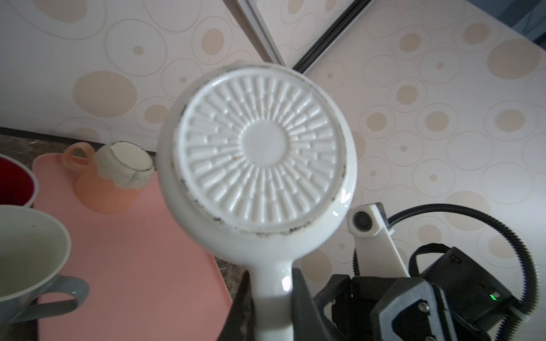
- Kindly provide the distance between point (427, 231) and the upside-down orange mug at pixel (112, 183). Tell me briefly.
- Point (427, 231) and the upside-down orange mug at pixel (112, 183) are 77.9 centimeters apart.
- How far do you reckon point (285, 14) is from point (69, 43)? Tell me briefly.
- The Euclidean distance from point (285, 14) to point (69, 43) measures 46.1 centimeters.
- How far away from the viewer does the upside-down orange mug at pixel (112, 183) sit? Tell me briefly.
- The upside-down orange mug at pixel (112, 183) lies at roughly 30.9 centimeters from the camera.
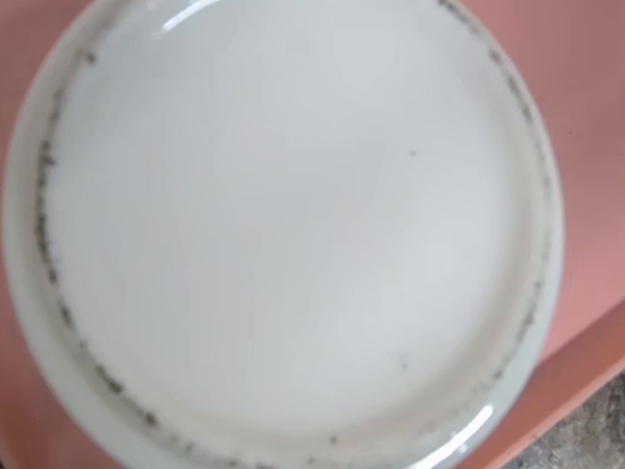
- Kindly provide the distance between point (530, 239) and the mug at pixel (283, 209). Tell me briefly.
- Point (530, 239) and the mug at pixel (283, 209) are 3.6 centimeters apart.
- How far do you reckon point (332, 302) is from point (295, 265)? Tell me briefly.
- The Euclidean distance from point (332, 302) to point (295, 265) measures 0.7 centimeters.
- How far away from the viewer does point (325, 448) sit? Tell me briefly.
- Point (325, 448) lies at roughly 6.3 centimeters from the camera.
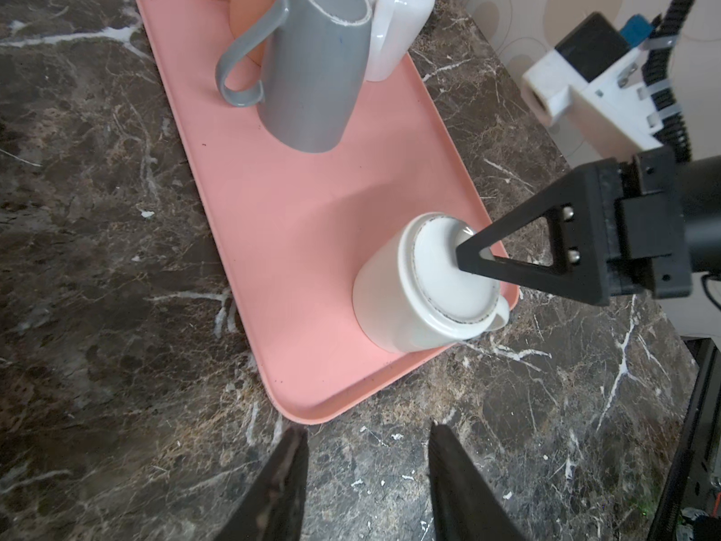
- Kindly provide the distance between point (99, 207) and the mug at pixel (426, 290). Tell me briefly.
- Point (99, 207) and the mug at pixel (426, 290) are 21.9 centimeters apart.
- How far do you reckon point (460, 25) is from point (476, 319)? Tell me briefly.
- The Euclidean distance from point (460, 25) to point (476, 319) measures 47.9 centimeters.
- How far away from the viewer does the mug at pixel (426, 290) sit? Tell me briefly.
- The mug at pixel (426, 290) lies at roughly 18.4 centimeters from the camera.
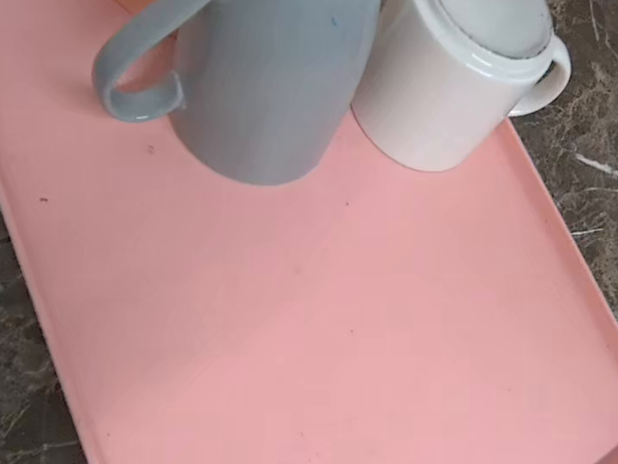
- Kindly provide the distance between point (439, 319) and the tray at pixel (321, 377). Tell me briefly.
- Point (439, 319) and the tray at pixel (321, 377) are 7.1 centimeters apart.
- How far do you reckon point (484, 151) is from point (479, 419)? Tell me briefly.
- The Euclidean distance from point (484, 151) to point (479, 419) measures 15.3 centimeters.
- How far away from the viewer does point (449, 256) sit? Tell me briefly.
- Point (449, 256) lies at roughly 30.3 centimeters from the camera.
